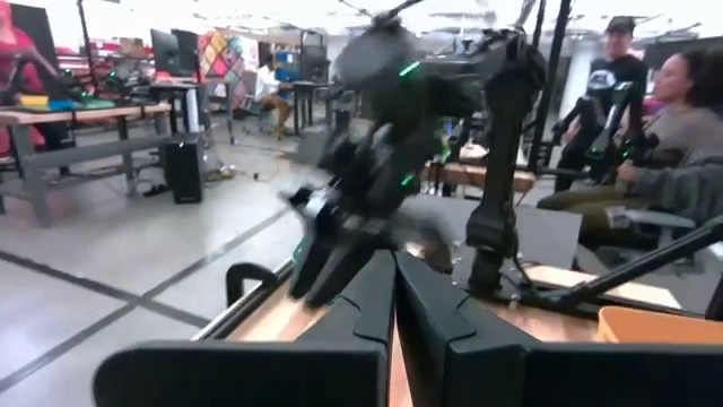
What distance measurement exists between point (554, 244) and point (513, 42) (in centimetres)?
129.9

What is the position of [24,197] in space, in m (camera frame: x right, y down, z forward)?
(-2.703, -0.073, 2.880)

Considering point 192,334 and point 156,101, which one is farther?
point 156,101

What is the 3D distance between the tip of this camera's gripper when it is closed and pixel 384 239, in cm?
17.4

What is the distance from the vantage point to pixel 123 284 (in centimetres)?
218.4

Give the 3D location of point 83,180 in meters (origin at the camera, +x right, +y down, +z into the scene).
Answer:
(-2.724, -0.253, 3.511)

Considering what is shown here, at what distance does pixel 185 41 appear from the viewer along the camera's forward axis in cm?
414.2

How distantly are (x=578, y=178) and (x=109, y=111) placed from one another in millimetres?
3543

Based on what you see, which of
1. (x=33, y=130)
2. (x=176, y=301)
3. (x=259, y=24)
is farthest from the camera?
(x=259, y=24)

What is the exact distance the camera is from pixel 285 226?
311.9 centimetres

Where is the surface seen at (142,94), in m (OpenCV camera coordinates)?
(-2.276, -1.154, 3.737)

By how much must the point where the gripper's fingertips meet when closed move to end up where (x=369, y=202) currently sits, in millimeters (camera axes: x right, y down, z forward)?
(-5, -22, 196)

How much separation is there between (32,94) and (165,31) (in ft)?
4.841

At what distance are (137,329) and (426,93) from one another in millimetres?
2032

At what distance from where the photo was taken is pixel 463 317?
2.56 inches

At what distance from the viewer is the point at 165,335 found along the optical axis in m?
1.780

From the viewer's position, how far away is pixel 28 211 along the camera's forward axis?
3.065 metres

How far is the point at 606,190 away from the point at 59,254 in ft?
10.860

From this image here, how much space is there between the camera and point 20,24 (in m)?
3.097

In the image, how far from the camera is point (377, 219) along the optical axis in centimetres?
29.8

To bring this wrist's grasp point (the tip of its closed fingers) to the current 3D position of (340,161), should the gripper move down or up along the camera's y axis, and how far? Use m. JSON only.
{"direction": "up", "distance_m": 0.054}

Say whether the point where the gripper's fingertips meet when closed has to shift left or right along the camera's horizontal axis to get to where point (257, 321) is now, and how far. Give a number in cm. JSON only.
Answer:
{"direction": "left", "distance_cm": 18.4}

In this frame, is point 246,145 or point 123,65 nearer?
point 123,65

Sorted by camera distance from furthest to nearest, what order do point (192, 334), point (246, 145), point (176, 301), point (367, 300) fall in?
point (246, 145)
point (176, 301)
point (192, 334)
point (367, 300)

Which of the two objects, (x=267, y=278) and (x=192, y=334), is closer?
(x=267, y=278)

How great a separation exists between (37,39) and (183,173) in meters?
1.671

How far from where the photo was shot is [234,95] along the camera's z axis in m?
5.273
